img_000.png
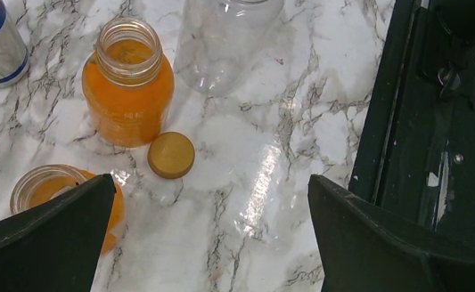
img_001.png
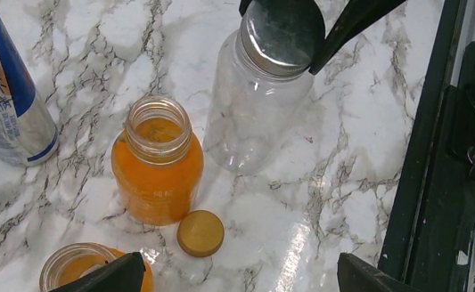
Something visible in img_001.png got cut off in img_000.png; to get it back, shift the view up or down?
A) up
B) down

A

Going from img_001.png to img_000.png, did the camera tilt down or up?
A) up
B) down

B

